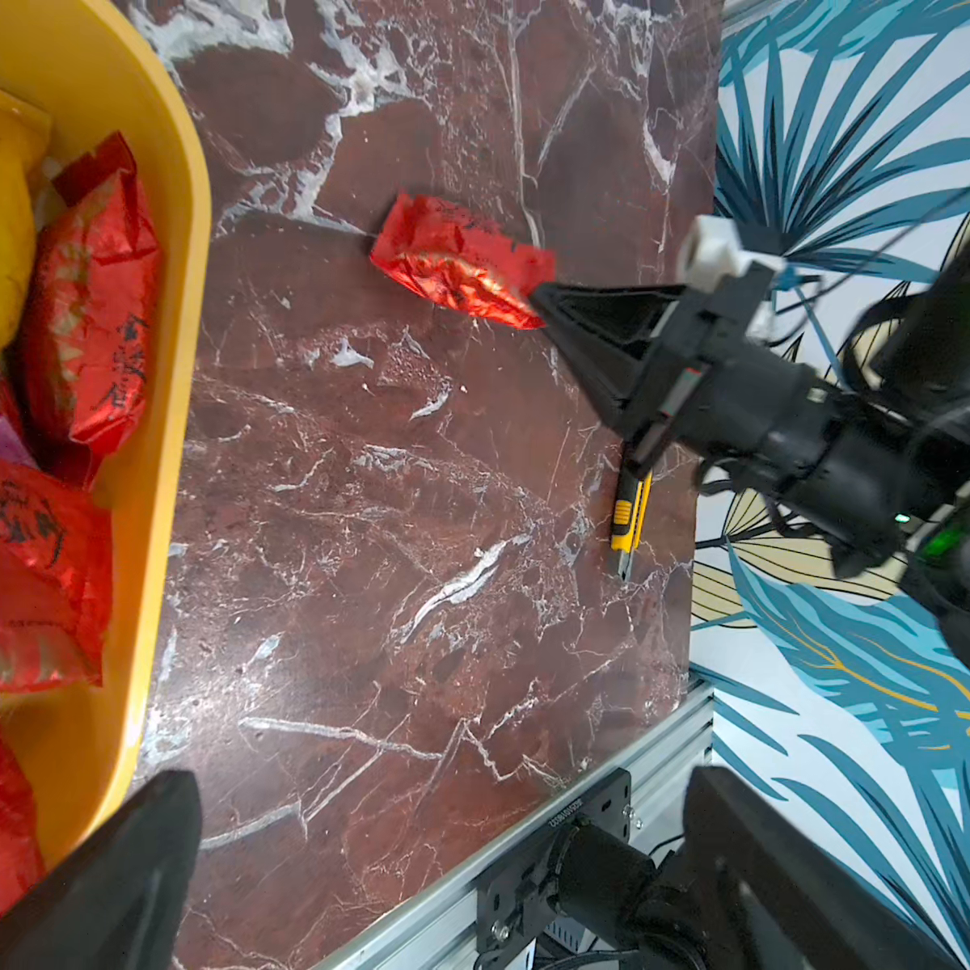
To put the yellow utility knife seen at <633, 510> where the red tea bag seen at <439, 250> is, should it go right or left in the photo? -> left
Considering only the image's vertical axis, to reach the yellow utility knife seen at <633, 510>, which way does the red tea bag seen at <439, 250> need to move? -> down
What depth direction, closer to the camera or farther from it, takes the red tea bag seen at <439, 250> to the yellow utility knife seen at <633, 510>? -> farther
